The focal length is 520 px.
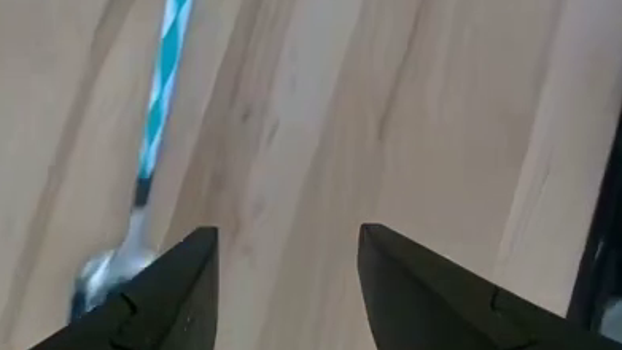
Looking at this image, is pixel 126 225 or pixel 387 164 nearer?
pixel 126 225

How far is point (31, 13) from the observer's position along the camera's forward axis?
16.7cm

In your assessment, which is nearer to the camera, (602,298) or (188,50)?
(188,50)

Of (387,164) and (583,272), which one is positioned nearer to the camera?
(387,164)

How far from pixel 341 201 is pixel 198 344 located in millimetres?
136

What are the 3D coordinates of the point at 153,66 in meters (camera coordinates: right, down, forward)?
(-0.058, -0.040, 0.183)

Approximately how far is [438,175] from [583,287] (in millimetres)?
91

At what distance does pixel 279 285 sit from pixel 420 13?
126mm

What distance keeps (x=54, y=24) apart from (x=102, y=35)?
0.055 ft

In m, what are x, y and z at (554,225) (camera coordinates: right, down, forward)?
(0.108, 0.022, 0.249)

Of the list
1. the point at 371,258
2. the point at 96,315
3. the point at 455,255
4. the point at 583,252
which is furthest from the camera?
the point at 583,252

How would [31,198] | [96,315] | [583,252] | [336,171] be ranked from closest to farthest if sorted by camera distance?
[96,315], [31,198], [336,171], [583,252]

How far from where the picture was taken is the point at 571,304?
255 mm

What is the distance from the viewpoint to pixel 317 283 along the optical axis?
0.690ft

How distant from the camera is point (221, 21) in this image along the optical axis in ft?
0.627

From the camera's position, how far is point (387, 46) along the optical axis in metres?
0.216

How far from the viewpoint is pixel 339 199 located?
0.212m

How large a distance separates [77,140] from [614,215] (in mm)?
239

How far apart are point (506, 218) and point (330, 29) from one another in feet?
0.373

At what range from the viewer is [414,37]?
0.220 m

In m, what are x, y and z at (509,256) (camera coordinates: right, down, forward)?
(0.086, 0.036, 0.241)

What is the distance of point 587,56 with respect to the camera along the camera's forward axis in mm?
251

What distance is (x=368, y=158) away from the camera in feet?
0.706
